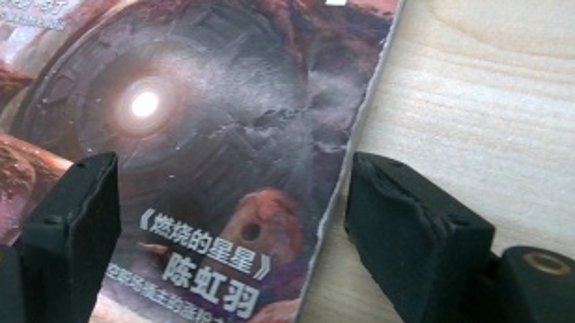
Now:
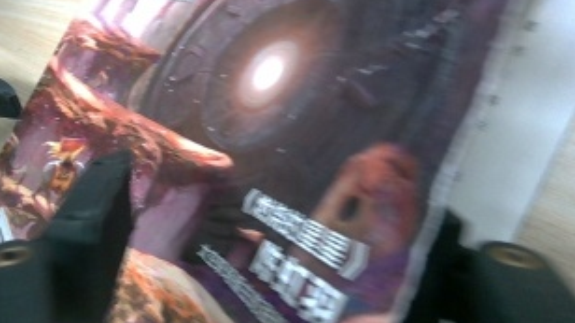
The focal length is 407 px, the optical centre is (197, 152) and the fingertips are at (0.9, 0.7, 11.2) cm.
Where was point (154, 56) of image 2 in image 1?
[26, 80]
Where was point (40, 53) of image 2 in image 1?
out of view
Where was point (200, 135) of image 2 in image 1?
[78, 155]
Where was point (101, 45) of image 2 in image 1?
out of view
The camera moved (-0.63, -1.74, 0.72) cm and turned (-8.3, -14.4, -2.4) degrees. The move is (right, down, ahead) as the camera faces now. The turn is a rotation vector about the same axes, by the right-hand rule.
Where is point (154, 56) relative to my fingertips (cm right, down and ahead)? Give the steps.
Same point in image 1: (26, 80)
Lens distortion: small
Without the rotation = (26, 80) rotated by (8.3, 14.4, 2.4) degrees = (137, 19)
Disparity in y = 19 - 56 = -37 px
Pixels from centre = 19 - 152 = -133 px
Depth = (focal length * move down - pixels from centre * move ahead) / disparity = (407 * (-1.74) - (-133) * 0.72) / (-37) = (-708.18 - (-95.76)) / (-37) = -612.42 / (-37) = 16.6 cm
Right of the camera = (x - centre x) * depth / focal length = (154 - 197) * 16.6 / 407 = -1.8 cm
Down from the camera = (y - centre y) * depth / focal length = (56 - 152) * 16.6 / 407 = -3.9 cm
Offset = (right, down, depth) - fingertips = (-1.8, -3.9, 16.6) - (0.9, 0.7, 11.2) = (-2.7, -4.6, 5.4) cm
Between the fingers? no
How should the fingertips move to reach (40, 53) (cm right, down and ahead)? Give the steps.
Same point in image 1: out of view, so can't triangulate
Estimated depth ~ 21.1 cm
Right of the camera = (x - centre x) * depth / focal length = (40 - 197) * 21.1 / 407 = -8.1 cm
Down from the camera = (y - centre y) * depth / focal length = (53 - 152) * 21.1 / 407 = -5.1 cm
Offset = (right, down, depth) - fingertips = (-8.1, -5.1, 21.1) - (0.9, 0.7, 11.2) = (-9.0, -5.8, 9.9) cm
Between the fingers? no
